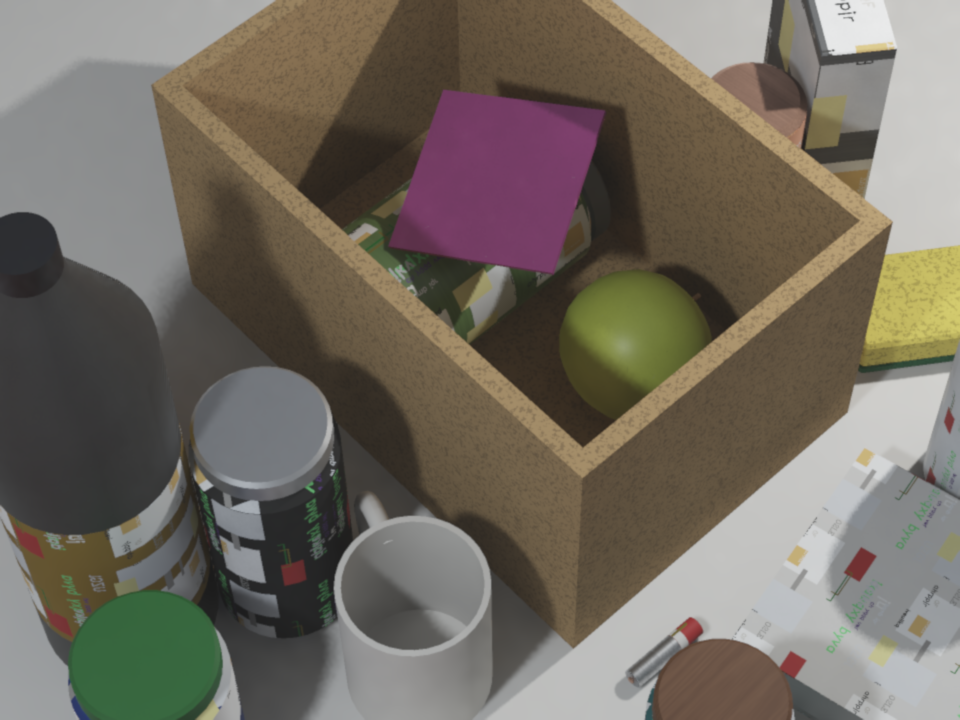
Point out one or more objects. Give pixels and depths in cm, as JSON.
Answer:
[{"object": "bottle", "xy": [89, 440], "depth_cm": 93.5}, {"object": "tile", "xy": [498, 181], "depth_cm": 114.5}]

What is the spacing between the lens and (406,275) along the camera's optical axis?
1.148m

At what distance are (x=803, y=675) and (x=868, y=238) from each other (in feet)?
0.689

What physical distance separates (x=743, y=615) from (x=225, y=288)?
1.053 ft

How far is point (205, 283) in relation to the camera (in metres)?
1.235

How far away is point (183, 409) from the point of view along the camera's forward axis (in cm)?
121.0

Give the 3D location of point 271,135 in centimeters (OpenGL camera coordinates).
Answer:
(-10.9, 11.7, -119.4)

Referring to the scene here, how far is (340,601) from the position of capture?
1.042 meters

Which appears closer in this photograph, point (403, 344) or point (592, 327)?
point (403, 344)

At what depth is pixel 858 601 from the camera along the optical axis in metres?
1.110

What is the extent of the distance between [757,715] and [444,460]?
21.1cm

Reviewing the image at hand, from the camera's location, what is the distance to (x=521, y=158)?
3.760ft

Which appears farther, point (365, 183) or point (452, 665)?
point (365, 183)

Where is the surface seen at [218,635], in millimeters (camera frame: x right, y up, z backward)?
(-116, -122, -1019)

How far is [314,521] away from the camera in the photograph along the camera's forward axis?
3.434 feet

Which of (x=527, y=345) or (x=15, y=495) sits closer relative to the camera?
(x=15, y=495)

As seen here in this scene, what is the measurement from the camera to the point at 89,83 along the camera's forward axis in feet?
4.367

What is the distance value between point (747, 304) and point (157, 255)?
32.6cm
